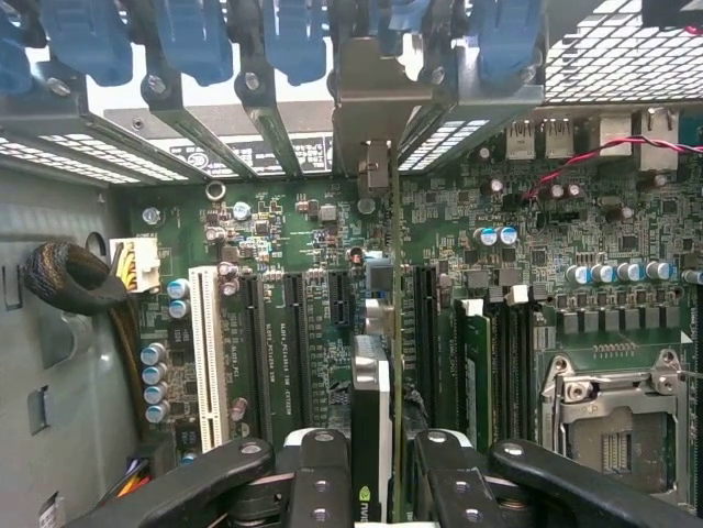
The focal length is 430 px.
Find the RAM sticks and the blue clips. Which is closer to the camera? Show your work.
RAM sticks: pixel (475, 374), depth ≈ 19.4 cm
Blue clips: pixel (297, 40), depth ≈ 8.3 cm
Depths: 8.3 < 19.4
Answer: blue clips
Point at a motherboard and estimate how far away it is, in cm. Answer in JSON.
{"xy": [297, 242], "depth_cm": 20.5}
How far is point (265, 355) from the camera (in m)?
0.206
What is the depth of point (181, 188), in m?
0.201
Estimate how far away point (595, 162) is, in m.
0.196
